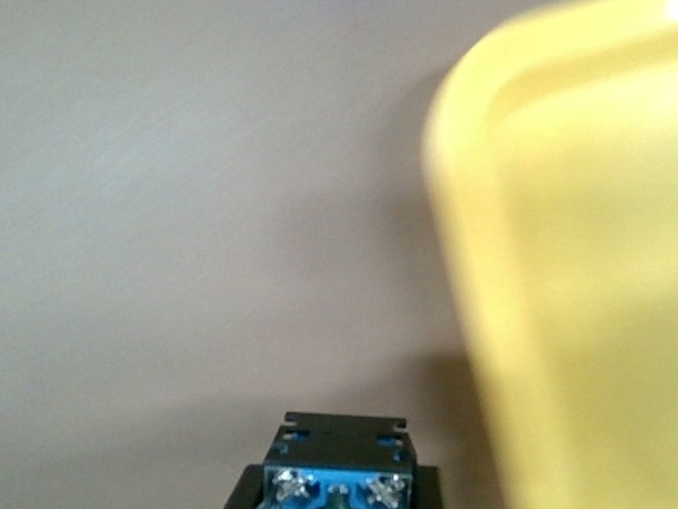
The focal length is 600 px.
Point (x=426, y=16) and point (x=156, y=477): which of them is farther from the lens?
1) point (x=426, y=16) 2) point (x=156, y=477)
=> 2
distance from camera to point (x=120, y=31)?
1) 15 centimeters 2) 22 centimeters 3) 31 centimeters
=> 2
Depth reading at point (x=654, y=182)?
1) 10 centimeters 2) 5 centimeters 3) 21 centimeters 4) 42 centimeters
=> 3
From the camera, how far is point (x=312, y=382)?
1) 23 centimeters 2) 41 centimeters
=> 1
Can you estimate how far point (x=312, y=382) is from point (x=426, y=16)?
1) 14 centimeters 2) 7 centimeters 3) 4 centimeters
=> 1
